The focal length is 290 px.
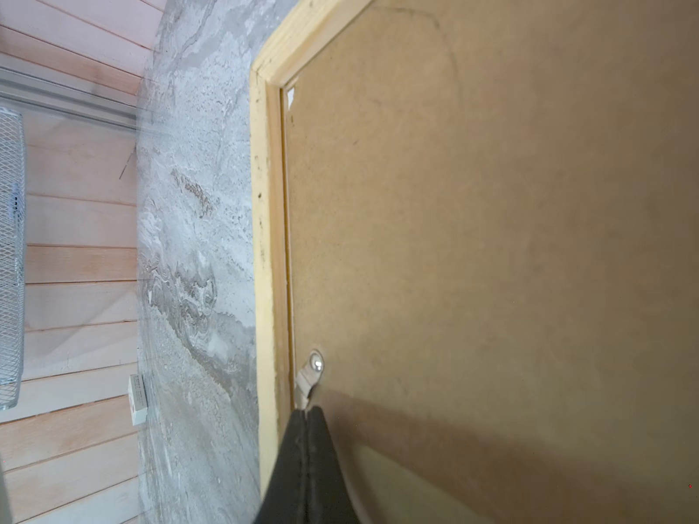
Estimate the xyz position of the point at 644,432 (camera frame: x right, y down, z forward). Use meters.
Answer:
(0.045, 0.025, 0.054)

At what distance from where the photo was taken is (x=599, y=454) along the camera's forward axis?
5.7 centimetres

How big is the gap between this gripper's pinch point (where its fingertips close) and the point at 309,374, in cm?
1.7

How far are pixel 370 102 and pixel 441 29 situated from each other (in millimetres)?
23

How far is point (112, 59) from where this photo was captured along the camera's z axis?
35.0 centimetres

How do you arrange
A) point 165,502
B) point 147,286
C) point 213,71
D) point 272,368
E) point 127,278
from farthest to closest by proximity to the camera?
point 127,278, point 147,286, point 165,502, point 213,71, point 272,368

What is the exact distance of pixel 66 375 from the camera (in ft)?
1.31

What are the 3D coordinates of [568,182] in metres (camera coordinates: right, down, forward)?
(0.039, -0.013, 0.059)

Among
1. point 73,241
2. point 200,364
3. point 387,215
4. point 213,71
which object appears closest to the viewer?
point 387,215

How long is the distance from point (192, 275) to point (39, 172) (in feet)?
1.31

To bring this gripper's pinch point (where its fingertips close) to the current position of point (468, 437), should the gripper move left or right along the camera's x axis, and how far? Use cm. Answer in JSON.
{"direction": "right", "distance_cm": 4.2}

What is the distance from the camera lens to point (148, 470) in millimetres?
348

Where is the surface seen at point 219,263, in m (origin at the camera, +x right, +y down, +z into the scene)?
(-0.089, 0.001, 0.189)

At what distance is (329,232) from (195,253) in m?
0.17

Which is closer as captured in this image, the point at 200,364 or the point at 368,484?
the point at 368,484

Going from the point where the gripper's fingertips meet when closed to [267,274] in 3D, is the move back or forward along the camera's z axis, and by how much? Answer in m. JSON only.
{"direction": "forward", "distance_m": 0.020}

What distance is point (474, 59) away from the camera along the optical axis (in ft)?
0.23

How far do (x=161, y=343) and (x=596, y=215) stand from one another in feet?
1.18

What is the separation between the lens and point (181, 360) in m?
0.25

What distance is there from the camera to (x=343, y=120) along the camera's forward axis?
96 mm

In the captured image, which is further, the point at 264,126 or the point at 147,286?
the point at 147,286

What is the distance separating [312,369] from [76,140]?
1.871 feet

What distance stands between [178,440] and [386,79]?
318 millimetres

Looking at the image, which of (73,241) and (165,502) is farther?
(73,241)

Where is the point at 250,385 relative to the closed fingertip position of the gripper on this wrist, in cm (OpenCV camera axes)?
(-4.1, 1.7, 6.6)

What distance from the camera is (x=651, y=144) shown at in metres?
0.05

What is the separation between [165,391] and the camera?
28.7cm
